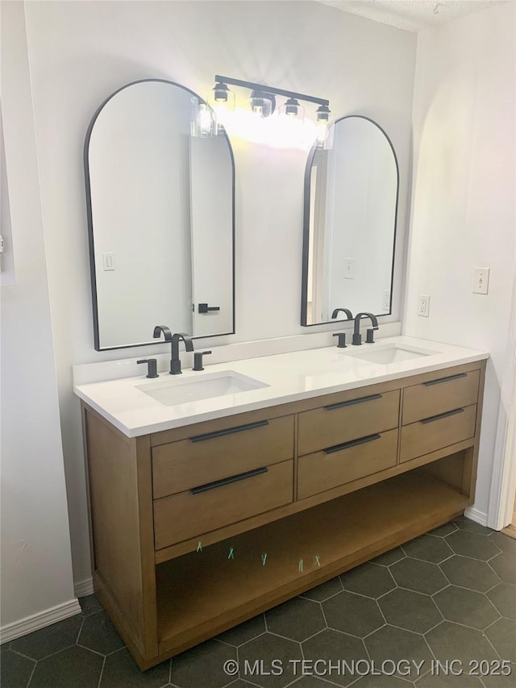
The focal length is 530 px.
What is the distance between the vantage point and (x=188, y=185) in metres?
2.09

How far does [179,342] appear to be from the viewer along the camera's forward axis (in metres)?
2.14

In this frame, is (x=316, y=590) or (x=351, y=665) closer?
(x=351, y=665)

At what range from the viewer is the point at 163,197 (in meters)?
2.03

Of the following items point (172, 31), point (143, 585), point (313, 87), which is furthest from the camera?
point (313, 87)

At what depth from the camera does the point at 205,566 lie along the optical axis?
6.88 feet

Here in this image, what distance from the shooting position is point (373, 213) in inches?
106

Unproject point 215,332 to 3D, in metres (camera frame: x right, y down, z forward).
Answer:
(-0.18, -0.05, 2.27)

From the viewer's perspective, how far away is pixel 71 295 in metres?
1.92

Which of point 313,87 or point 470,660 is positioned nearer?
point 470,660

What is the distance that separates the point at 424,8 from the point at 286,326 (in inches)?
59.7

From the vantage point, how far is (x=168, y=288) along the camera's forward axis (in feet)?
6.91

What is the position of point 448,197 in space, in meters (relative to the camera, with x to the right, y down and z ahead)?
(0.93, -0.72, 2.60)

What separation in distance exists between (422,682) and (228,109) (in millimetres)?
2161

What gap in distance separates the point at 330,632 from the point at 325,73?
229 cm

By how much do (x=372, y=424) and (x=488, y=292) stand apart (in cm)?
90

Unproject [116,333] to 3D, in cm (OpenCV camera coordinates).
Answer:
(-54, -4, 202)

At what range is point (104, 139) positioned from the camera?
6.16ft

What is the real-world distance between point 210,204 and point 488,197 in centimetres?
128

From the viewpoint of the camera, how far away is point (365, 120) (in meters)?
2.54

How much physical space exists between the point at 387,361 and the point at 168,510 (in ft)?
4.90

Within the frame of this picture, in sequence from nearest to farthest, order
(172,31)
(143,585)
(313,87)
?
(143,585)
(172,31)
(313,87)

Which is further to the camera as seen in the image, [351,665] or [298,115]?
[298,115]
